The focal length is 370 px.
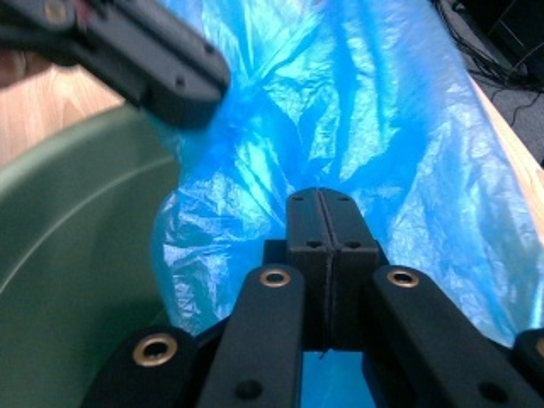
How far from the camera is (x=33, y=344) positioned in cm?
15.7

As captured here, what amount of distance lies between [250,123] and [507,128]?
1.439 feet

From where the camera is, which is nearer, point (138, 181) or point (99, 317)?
point (138, 181)

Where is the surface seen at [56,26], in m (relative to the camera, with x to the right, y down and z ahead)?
(-0.058, -0.048, 0.101)

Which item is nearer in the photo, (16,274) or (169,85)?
(169,85)

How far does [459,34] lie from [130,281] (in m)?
1.646

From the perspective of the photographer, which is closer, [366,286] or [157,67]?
[366,286]

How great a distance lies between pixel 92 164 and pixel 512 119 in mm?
1559

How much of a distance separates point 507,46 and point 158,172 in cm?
160.8

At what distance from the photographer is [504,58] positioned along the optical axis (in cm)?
138.7

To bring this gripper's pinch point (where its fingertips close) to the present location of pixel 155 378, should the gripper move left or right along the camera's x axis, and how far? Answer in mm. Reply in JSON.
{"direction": "left", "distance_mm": 27}

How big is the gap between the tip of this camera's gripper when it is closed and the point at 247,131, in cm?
4.0

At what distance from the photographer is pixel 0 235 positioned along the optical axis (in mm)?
124

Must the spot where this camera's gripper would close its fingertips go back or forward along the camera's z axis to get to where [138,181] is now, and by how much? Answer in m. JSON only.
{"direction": "forward", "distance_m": 0.051}

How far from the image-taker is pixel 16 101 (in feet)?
1.193

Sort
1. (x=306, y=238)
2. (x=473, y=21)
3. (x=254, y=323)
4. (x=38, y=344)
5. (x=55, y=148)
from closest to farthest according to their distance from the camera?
1. (x=254, y=323)
2. (x=306, y=238)
3. (x=55, y=148)
4. (x=38, y=344)
5. (x=473, y=21)

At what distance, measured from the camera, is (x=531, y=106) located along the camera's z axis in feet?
4.531

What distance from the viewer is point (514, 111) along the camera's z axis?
1.356 meters

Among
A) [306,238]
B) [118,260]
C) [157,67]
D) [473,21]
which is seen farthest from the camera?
[473,21]

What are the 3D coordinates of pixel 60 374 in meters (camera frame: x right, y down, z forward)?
(-0.105, 0.085, 0.185)

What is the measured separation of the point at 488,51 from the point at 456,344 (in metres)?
1.698

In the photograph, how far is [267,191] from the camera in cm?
12.0

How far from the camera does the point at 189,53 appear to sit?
9.7cm

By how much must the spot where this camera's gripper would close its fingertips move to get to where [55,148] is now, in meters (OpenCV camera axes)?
(-0.085, -0.025, 0.015)

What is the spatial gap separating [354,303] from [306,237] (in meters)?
0.018

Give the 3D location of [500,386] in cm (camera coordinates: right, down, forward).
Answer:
(2.9, 2.3, 4.6)

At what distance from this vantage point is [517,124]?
4.356 feet
